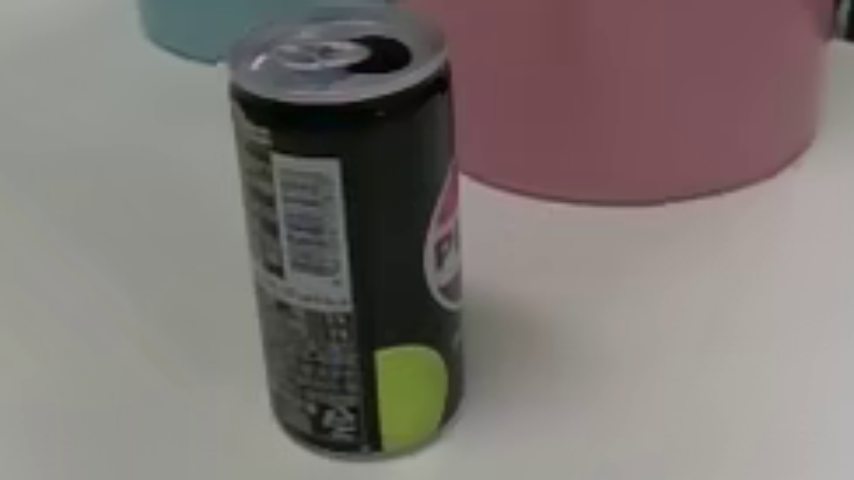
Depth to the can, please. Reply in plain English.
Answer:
The depth is 0.304 m.
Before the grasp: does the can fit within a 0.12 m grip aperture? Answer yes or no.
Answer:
Yes
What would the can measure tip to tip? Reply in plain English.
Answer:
Around 0.113 m, longest side.
